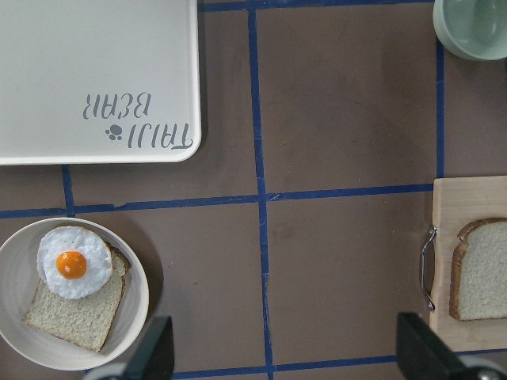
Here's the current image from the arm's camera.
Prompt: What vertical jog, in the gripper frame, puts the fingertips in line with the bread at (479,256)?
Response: You'd move 0.057 m down.

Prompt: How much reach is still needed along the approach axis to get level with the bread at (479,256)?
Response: That'd be 0.307 m.

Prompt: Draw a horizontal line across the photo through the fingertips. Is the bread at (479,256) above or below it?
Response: In the photo, the bread at (479,256) is above the fingertips.

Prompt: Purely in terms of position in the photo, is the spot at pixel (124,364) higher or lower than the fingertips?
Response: In the photo, the spot at pixel (124,364) appears lower than the fingertips.

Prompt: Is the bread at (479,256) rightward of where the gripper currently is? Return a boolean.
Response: True

